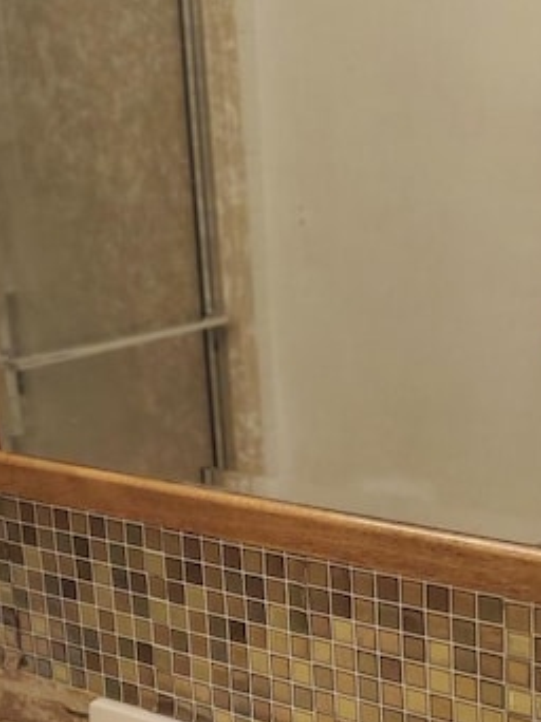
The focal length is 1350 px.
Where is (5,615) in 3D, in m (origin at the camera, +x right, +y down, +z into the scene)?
(-0.28, 0.27, 1.43)

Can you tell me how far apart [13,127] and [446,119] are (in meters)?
0.47

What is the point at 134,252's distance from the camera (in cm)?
130

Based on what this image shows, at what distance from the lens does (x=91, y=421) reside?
132 cm

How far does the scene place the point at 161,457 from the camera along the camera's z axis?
4.16ft

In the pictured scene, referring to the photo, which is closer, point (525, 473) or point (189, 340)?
point (525, 473)

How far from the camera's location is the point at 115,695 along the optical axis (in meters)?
1.35

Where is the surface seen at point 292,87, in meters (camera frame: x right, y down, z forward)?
(0.02, -0.23, 1.17)

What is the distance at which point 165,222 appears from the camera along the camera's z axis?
4.18 feet

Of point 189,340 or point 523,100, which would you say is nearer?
point 523,100

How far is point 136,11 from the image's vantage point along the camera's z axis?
1.25 metres

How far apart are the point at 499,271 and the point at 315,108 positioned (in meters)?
0.22

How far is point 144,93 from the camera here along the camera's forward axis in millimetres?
1257

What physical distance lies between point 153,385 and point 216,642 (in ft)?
0.82

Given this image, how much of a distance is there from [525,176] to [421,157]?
96mm

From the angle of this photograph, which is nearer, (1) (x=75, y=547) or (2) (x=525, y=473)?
(2) (x=525, y=473)

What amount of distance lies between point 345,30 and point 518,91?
0.56 feet

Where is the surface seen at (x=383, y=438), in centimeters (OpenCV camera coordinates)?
(10, 7, 113)

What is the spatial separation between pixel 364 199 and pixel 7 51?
0.41m

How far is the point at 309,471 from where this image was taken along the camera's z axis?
1.18 metres

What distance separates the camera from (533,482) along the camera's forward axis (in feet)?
3.41
